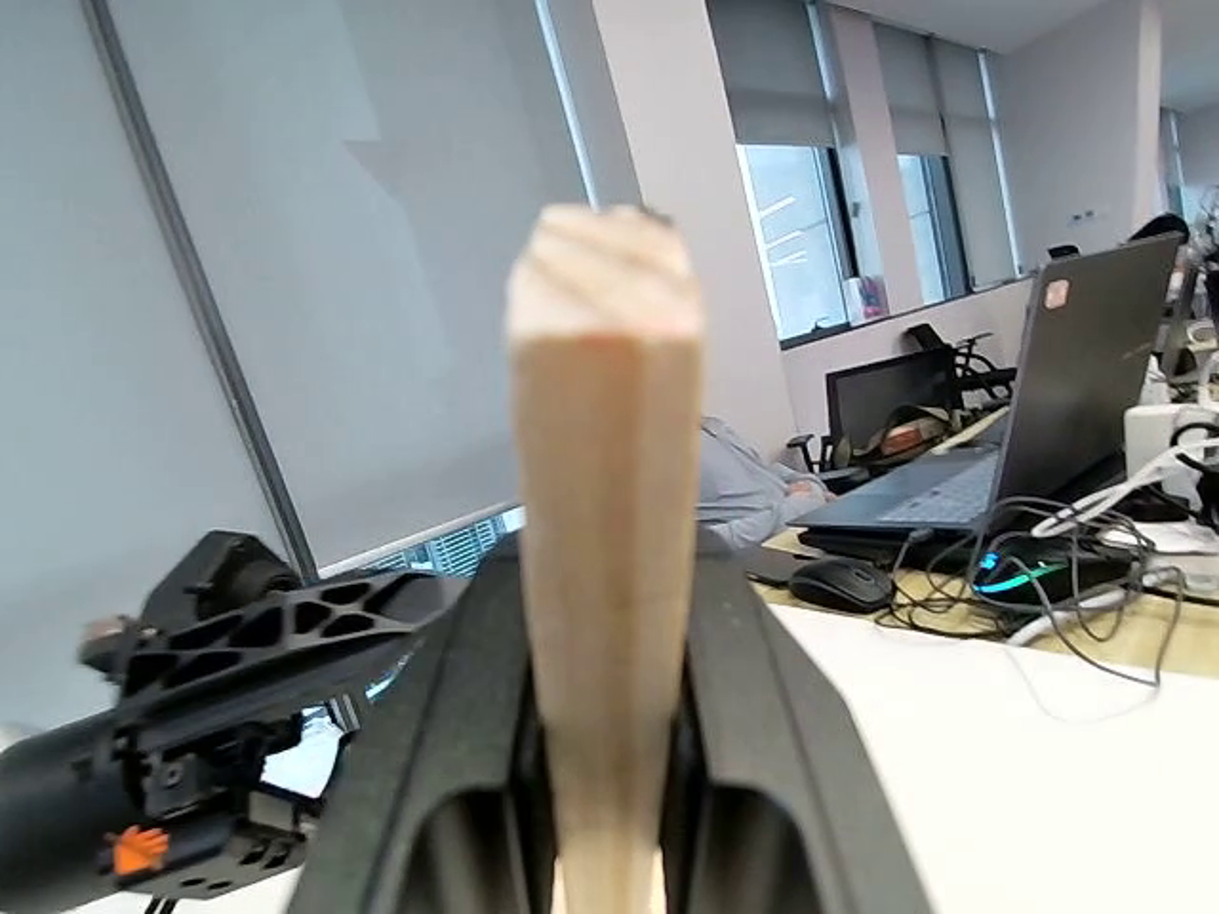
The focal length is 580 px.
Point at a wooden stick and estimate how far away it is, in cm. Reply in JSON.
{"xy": [619, 372], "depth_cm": 4.8}
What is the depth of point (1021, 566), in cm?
46.5
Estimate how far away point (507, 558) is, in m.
0.078
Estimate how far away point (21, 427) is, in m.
1.043
